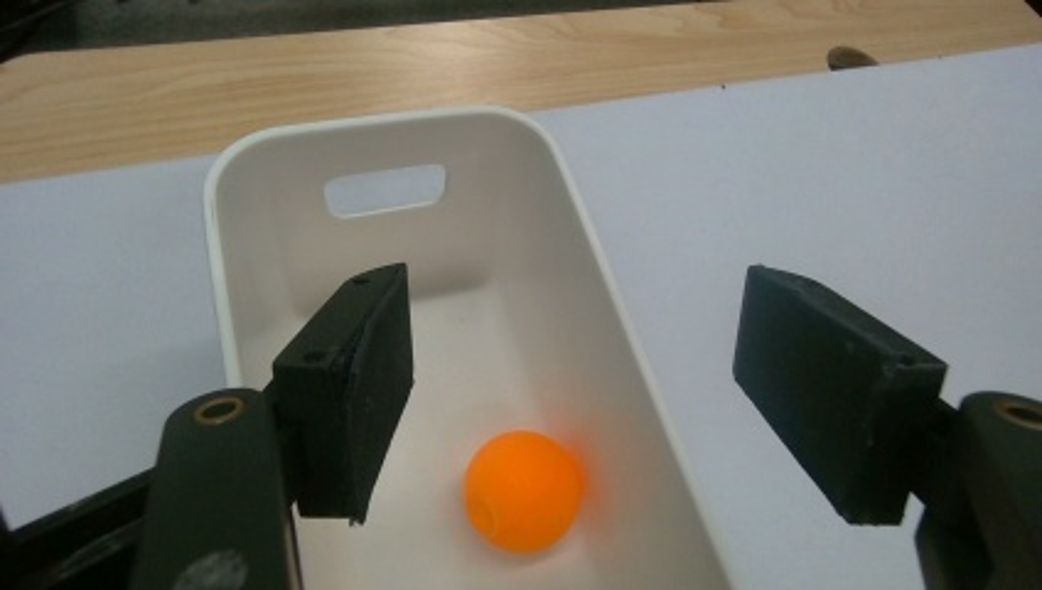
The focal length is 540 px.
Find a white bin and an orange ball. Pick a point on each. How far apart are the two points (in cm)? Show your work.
White bin: pixel (517, 148), depth: about 17.3 cm
Orange ball: pixel (524, 487), depth: about 18.0 cm
Gap across the image: about 11.3 cm
Depth gap = 18.0 - 17.3 = 0.7 cm
Total distance = sqrt(gap across the image^2 + depth gap^2) = sqrt(11.3^2 + 0.7^2) = 11.3 cm
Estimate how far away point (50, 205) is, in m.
0.23
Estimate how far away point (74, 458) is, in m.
0.19
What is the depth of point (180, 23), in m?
1.21
